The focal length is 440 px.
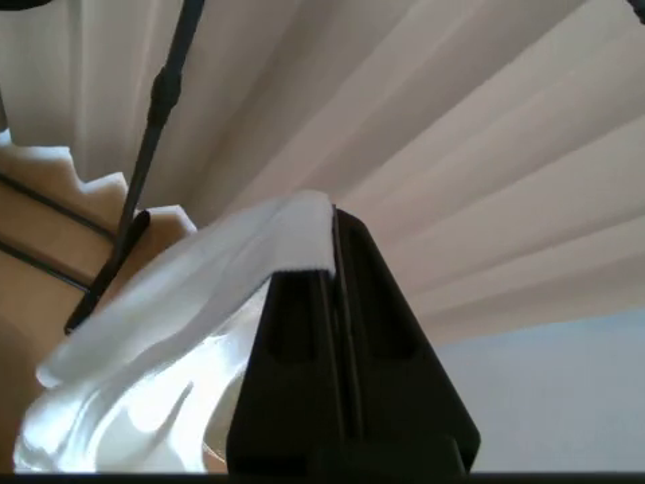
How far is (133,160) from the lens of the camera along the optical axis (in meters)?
1.184

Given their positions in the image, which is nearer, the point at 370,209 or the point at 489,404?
the point at 370,209

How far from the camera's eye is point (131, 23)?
2.536 ft

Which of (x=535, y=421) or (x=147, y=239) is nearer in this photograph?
(x=535, y=421)

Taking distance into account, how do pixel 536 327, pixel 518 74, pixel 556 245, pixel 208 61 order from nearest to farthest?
pixel 518 74 → pixel 208 61 → pixel 556 245 → pixel 536 327

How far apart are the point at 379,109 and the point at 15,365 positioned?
3.463 ft

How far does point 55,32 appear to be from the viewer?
0.825 m

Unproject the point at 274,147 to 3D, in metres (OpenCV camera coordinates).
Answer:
(-0.099, -0.197, 0.902)

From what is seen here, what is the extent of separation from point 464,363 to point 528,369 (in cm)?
21.3

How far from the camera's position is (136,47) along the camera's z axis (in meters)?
0.835

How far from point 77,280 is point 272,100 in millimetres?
768

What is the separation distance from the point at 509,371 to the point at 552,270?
316mm

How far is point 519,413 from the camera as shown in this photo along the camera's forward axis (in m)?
1.055

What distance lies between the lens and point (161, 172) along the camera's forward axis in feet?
3.698

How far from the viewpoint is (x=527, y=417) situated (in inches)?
40.65

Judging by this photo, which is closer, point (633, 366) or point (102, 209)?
point (633, 366)

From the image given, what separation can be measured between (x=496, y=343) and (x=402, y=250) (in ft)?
1.307

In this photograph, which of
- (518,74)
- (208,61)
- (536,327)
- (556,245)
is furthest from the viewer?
(536,327)

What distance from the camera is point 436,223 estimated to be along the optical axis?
95.0 cm

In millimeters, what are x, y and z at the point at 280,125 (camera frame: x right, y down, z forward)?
(-83, -229, 854)

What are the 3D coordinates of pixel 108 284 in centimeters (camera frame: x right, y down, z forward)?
(-59.7, 11.8, 117.4)

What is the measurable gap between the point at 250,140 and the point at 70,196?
66.3 centimetres

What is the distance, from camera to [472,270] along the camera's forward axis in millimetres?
1064
